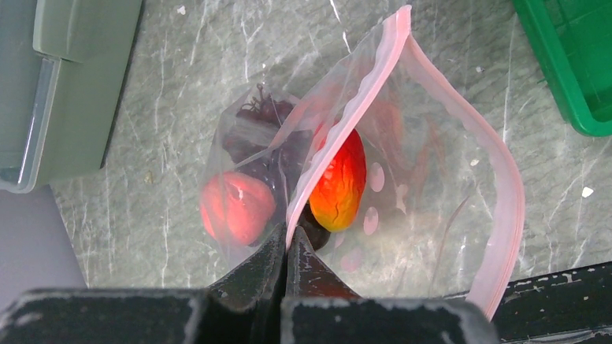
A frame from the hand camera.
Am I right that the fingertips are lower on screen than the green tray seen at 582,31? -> yes
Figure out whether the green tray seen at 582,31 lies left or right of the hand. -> right
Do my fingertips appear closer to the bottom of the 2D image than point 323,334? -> no
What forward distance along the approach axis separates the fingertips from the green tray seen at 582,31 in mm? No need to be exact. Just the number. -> 236
